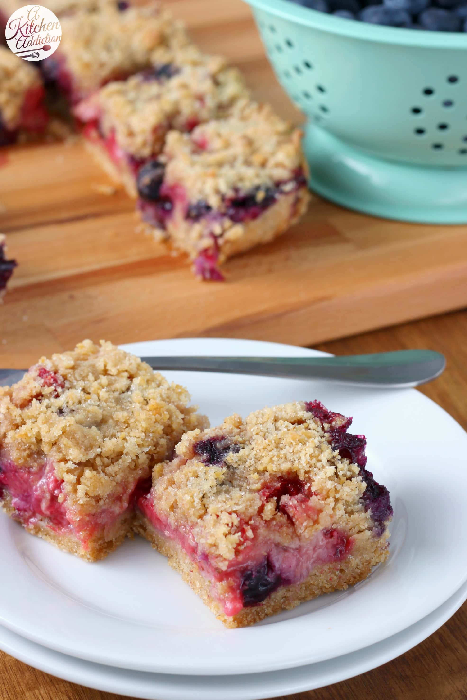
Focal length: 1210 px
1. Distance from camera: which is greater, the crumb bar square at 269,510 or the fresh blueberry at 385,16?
the fresh blueberry
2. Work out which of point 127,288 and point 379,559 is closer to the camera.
point 379,559
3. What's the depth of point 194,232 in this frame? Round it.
42 cm
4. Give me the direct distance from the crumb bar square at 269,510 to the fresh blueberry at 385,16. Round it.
20 cm
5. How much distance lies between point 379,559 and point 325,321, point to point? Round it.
14 cm
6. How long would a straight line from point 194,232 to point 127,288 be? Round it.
3 cm
